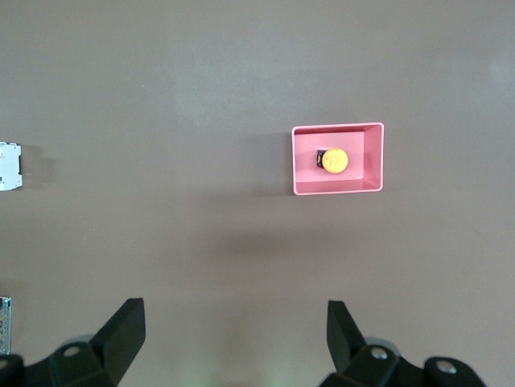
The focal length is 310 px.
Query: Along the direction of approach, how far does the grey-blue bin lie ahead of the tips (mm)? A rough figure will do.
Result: Grey-blue bin not visible.
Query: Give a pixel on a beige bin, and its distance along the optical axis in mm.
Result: No beige bin visible.
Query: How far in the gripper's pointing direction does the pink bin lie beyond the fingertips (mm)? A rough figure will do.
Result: 355 millimetres.
